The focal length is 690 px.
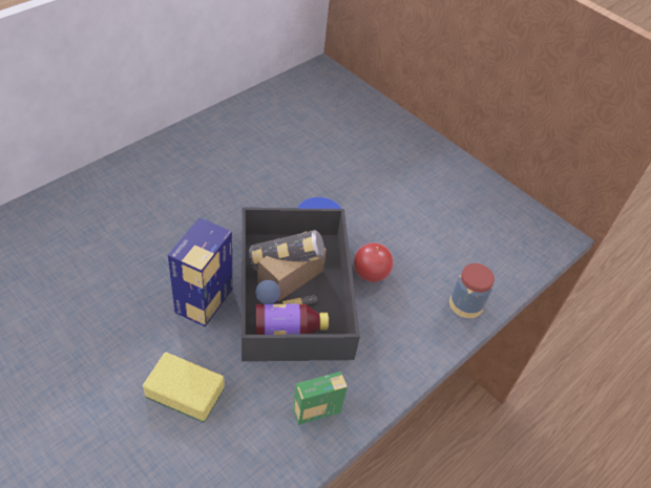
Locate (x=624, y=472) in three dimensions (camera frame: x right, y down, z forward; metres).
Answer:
(0.828, 0.635, 1.911)

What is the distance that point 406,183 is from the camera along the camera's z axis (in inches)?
60.77

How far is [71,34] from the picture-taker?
4.170 ft

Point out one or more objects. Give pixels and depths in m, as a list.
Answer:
- sponge [184,387]: 1.120 m
- bottle [289,319]: 1.200 m
- box [319,398]: 1.091 m
- ball [268,292]: 1.207 m

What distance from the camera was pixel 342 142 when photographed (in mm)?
1613

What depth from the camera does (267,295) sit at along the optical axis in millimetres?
1208

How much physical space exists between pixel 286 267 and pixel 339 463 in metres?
0.361

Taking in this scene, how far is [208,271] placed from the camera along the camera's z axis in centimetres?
115.3

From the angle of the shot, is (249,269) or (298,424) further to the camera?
(249,269)

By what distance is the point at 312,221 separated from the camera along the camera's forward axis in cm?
138.3

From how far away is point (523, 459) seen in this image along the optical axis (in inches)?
75.17

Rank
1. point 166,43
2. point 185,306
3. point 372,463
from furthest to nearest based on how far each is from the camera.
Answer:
point 372,463 → point 166,43 → point 185,306

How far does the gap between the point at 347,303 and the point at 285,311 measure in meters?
0.134

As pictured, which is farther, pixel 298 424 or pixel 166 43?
pixel 166 43

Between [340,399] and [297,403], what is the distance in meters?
0.071

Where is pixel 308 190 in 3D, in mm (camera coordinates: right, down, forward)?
(-37, -115, 1499)

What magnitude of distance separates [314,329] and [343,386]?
15.4 centimetres

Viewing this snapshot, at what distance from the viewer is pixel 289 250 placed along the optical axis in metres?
1.265
